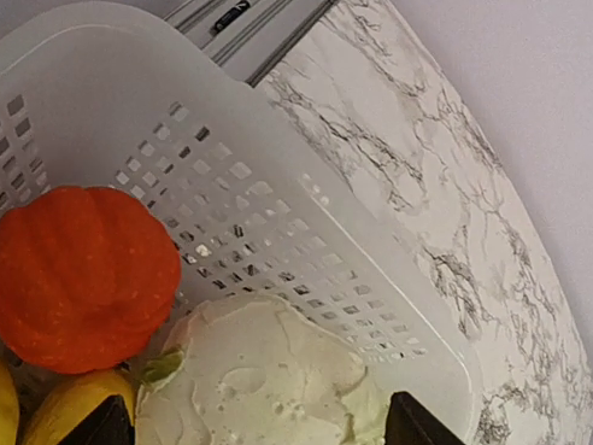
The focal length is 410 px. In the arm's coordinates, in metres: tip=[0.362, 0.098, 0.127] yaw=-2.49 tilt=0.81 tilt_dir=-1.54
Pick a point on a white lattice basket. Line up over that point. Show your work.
White lattice basket: pixel (93, 95)
Going straight down, the gripper lands at: (167, 370)
Gap right in the image ≈ -0.039 m
Gap up in the image ≈ 0.101 m
Image right, in the arm's axes = (cos(yaw), sin(yaw)) = (cos(-2.49), sin(-2.49)) = (-0.795, -0.606)
Image up, in the arm's axes = (-sin(yaw), cos(yaw)) = (0.606, -0.795)
Move = gap right * image right + gap up * image up = -0.039 * (-0.795, -0.606) + 0.101 * (0.606, -0.795) = (0.092, -0.057) m
Goal = tip + move = (0.362, 0.098) + (0.092, -0.057) = (0.454, 0.041) m
Length of the move = sqrt(0.092^2 + (-0.057)^2) = 0.108 m
Lined up already (within 0.02 m)? 0.108 >= 0.02, so no
